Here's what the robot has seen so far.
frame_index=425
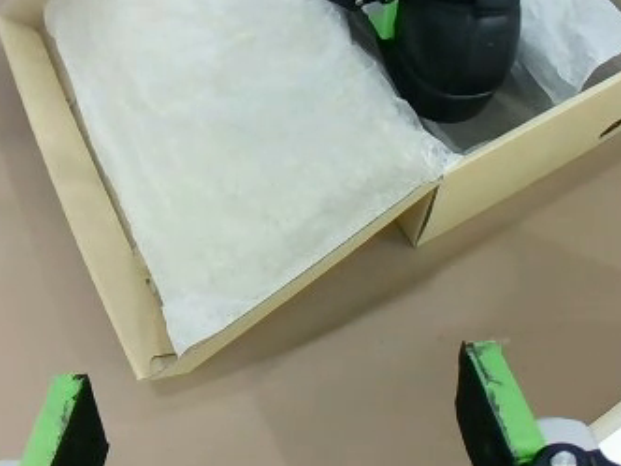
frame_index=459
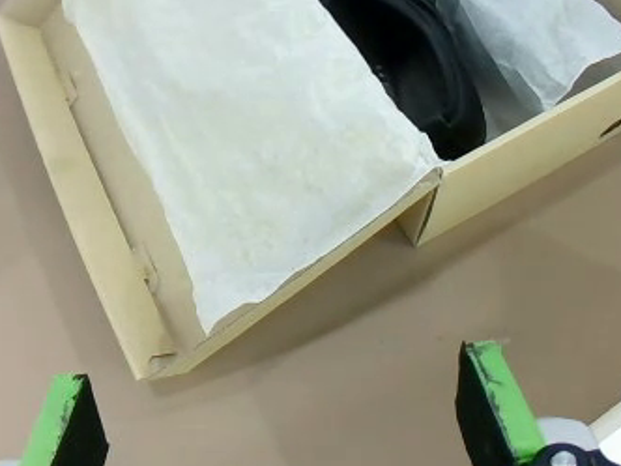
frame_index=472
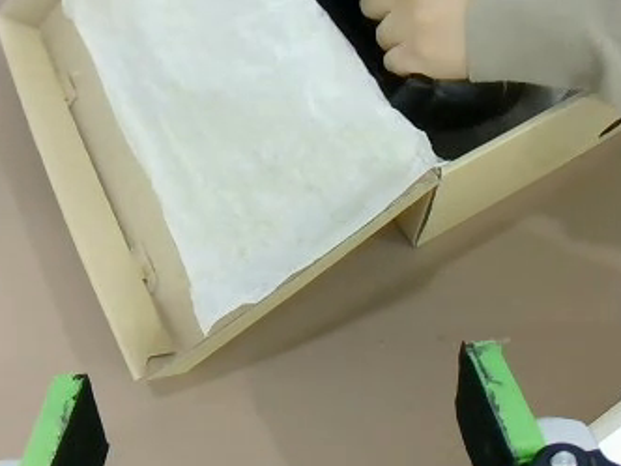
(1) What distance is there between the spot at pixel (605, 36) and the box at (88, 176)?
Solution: 36.2 cm.
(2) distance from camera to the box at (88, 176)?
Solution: 48.1 cm.
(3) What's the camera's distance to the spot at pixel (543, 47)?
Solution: 33.2 cm.
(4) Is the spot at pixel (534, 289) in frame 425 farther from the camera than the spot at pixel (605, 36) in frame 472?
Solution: Yes.
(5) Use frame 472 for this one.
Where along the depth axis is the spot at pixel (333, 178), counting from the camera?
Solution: 38.1 cm.
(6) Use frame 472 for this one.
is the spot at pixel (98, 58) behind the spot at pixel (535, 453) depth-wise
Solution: Yes.
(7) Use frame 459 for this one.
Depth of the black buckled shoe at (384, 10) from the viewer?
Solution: 43.5 cm.
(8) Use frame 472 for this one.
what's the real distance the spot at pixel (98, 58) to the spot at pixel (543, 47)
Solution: 33.2 cm.
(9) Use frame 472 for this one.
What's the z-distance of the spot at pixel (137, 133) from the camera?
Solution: 46.9 cm.
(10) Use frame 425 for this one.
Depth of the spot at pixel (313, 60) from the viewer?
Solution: 39.2 cm.
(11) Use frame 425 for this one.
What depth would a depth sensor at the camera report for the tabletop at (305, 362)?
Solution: 43.8 cm.
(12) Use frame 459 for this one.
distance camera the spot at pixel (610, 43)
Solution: 38.7 cm.
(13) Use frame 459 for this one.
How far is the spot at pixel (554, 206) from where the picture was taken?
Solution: 47.2 cm.
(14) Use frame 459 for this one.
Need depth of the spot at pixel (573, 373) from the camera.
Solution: 42.9 cm.
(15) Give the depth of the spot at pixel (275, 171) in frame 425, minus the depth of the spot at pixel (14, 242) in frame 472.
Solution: -6.7 cm.
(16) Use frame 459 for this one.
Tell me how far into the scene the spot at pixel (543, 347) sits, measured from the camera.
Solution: 43.6 cm.
